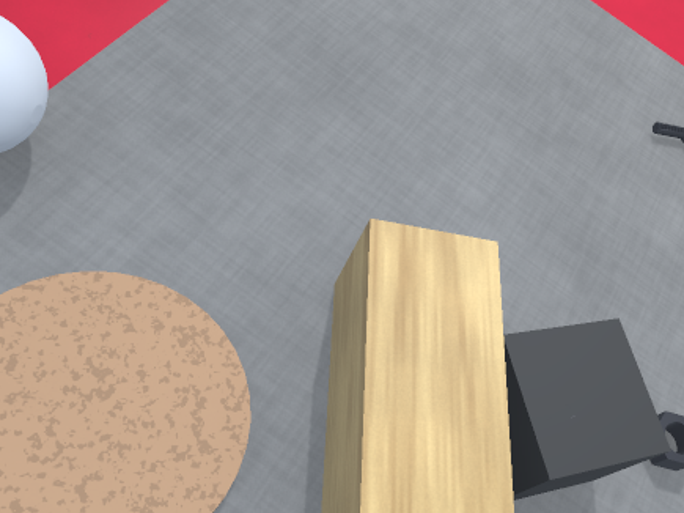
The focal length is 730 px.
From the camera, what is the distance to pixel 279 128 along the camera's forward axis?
0.303m

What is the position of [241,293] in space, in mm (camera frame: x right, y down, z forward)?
(-36, 13, 264)

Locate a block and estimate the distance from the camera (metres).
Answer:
(417, 455), 0.201 metres

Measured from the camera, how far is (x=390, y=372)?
0.211 meters

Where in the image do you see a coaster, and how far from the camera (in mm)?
(77, 427), 226 mm

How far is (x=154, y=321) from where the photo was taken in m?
0.247

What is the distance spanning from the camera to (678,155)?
360 mm

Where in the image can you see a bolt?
[678, 132]

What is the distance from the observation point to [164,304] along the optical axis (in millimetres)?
251

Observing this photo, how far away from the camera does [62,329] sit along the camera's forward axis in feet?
0.783

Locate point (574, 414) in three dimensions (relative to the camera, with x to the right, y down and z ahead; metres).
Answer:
(0.073, 0.050, 0.221)

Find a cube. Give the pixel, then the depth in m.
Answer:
(576,406), 0.222 m

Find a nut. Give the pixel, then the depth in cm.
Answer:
[683, 441], 27.6 cm

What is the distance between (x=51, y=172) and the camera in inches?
10.58

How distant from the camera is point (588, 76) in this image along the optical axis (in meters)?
0.370
